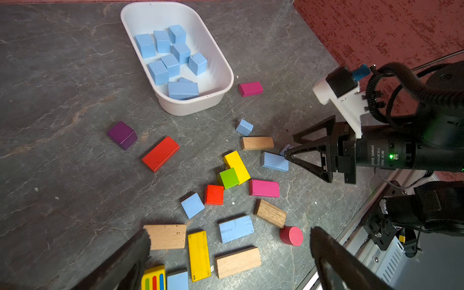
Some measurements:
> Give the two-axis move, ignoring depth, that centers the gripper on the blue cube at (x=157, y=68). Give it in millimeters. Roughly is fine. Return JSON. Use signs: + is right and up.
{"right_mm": -149, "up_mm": 67}
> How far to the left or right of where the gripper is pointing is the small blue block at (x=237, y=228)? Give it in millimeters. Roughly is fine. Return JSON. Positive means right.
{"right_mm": 13}
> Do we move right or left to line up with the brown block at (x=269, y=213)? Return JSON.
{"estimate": "right"}
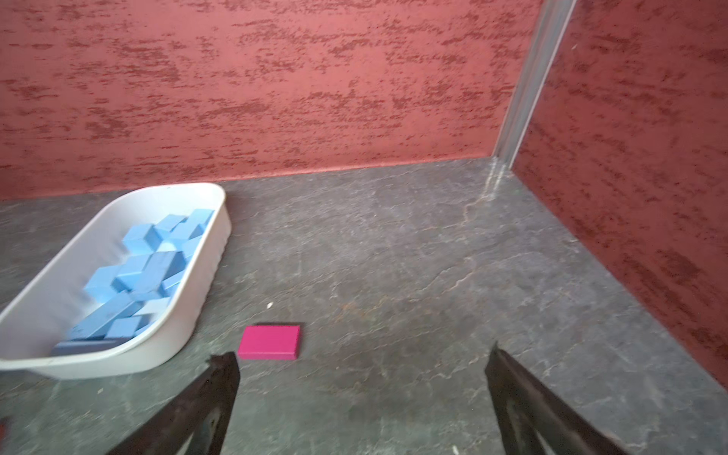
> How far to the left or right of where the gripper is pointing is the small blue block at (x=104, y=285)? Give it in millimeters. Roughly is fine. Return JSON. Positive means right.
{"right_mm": -309}
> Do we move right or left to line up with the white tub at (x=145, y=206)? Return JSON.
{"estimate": "left"}
